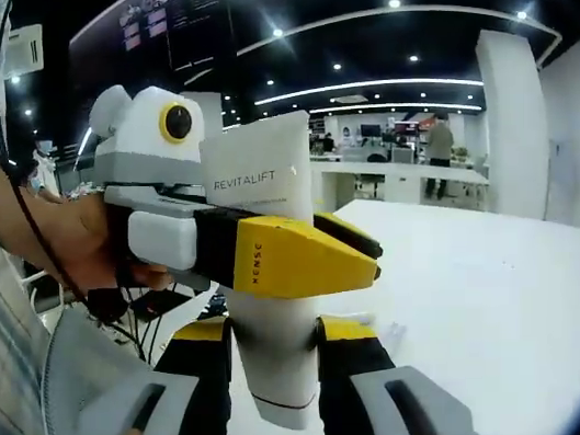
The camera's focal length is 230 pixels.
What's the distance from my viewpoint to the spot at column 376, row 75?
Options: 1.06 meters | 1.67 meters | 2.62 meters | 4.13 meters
4.13 meters
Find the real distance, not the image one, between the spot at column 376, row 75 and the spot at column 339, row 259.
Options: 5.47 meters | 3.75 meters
5.47 meters
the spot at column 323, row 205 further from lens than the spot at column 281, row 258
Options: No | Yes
Yes
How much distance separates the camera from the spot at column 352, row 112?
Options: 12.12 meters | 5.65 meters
5.65 meters
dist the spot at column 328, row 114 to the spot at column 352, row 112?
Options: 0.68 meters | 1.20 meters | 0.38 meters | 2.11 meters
0.68 meters
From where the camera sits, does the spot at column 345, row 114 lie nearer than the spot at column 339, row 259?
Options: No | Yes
No
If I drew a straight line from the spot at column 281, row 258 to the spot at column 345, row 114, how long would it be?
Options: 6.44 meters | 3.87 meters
6.44 meters
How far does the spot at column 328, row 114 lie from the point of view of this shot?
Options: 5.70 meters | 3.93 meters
5.70 meters
